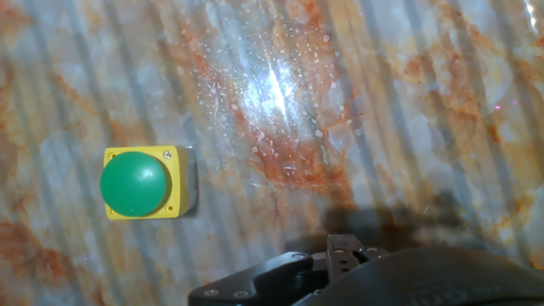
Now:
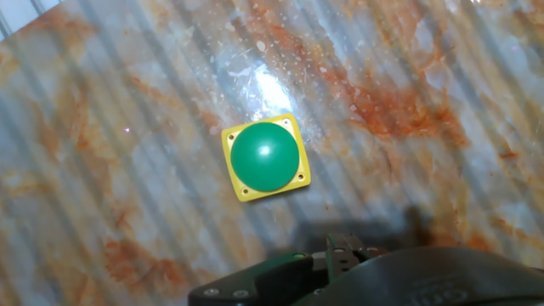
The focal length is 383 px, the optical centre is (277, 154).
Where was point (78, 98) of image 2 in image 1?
[4, 83]
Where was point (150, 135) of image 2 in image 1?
[60, 132]
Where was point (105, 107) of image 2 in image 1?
[26, 97]
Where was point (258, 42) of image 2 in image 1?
[178, 67]
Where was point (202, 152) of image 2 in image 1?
hidden
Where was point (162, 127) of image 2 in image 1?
[73, 126]
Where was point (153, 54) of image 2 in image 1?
[78, 57]
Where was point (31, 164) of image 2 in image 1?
out of view
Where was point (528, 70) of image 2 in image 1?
[429, 152]
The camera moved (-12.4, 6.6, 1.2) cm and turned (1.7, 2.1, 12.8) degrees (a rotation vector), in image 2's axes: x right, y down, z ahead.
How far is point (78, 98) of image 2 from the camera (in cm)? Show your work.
Match in image 1: (4, 83)
Lens distortion: small
Without the rotation = (4, 83) rotated by (-1.7, -2.1, -12.8) degrees = (-25, 158)
Shift in x = -25 - 78 = -103 px
Pixels from centre = -25 - 277 = -302 px
Depth = (focal length * move right - pixels from centre * move ahead) / shift = (383 * (-12.4) - (-302) * 1.2) / (-103) = (-4749.2 - (-362.4)) / (-103) = -4386.8 / (-103) = 42.6 cm
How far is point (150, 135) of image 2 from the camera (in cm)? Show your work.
Match in image 1: (60, 132)
Lens distortion: small
Without the rotation = (60, 132) rotated by (-1.7, -2.1, -12.8) degrees = (43, 194)
Shift in x = 43 - 150 = -107 px
Pixels from centre = 43 - 277 = -234 px
Depth = (focal length * move right - pixels from centre * move ahead) / shift = (383 * (-12.4) - (-234) * 1.2) / (-107) = (-4749.2 - (-280.8)) / (-107) = -4468.4 / (-107) = 41.8 cm
